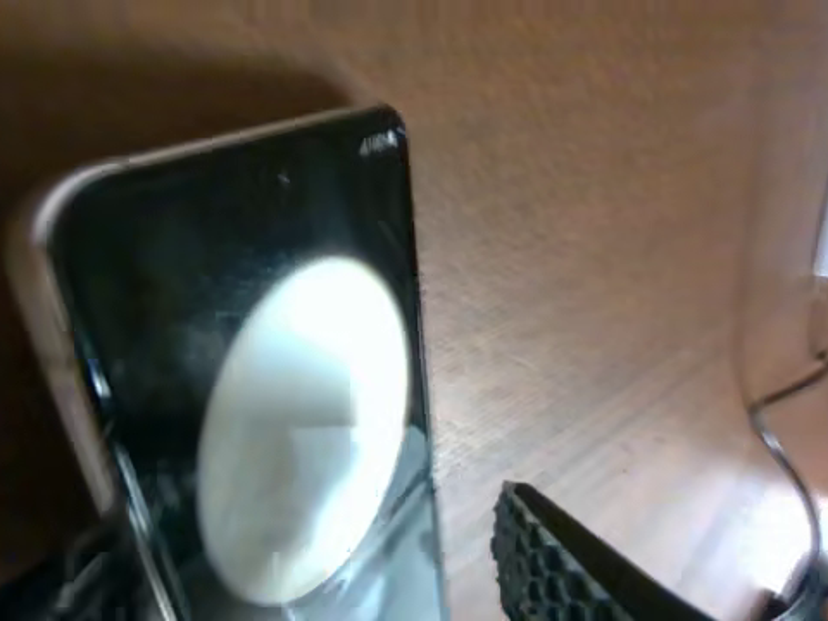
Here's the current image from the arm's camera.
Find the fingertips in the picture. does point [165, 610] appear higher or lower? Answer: Lower.
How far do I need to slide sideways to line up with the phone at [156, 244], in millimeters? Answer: Left 22 mm.
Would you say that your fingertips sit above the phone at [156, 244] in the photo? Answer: No.
